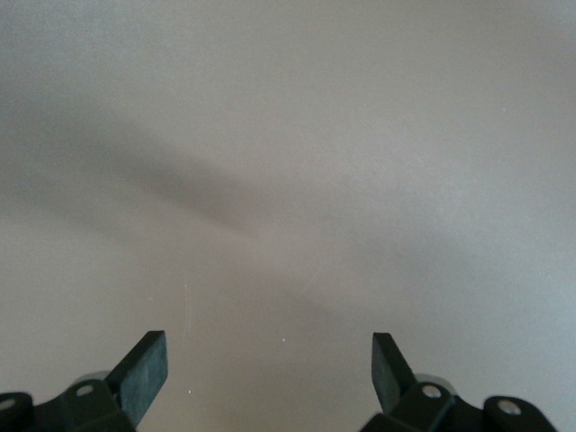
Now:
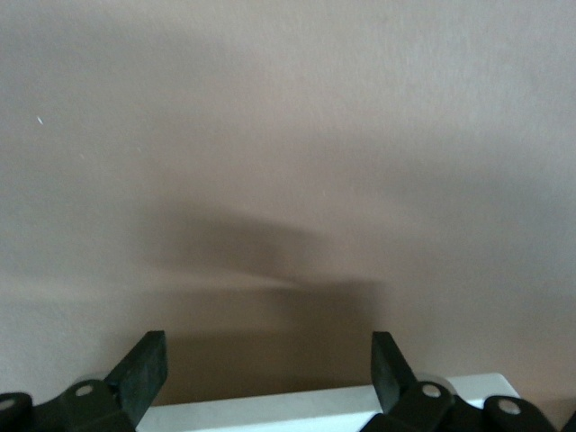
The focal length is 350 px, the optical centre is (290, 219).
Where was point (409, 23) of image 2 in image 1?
hidden
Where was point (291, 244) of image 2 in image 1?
out of view
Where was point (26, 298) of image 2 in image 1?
out of view
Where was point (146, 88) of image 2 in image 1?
[254, 387]
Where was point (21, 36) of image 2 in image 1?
[201, 361]
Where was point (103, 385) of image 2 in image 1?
on the gripper
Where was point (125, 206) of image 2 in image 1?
out of view
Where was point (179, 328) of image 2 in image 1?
out of view
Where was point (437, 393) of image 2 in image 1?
on the gripper
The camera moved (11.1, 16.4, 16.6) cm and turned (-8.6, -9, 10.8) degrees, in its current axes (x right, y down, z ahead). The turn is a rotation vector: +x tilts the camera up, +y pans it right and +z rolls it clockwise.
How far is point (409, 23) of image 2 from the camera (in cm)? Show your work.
Match in image 1: hidden, so can't triangulate
Depth by eye ≈ 15.9 cm
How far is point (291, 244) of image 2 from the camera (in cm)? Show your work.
Match in image 1: out of view, so can't triangulate
Depth by eye ≈ 20.5 cm
